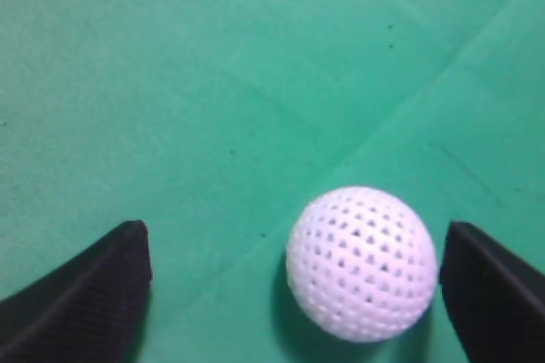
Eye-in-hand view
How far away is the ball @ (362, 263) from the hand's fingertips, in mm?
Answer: 19 millimetres
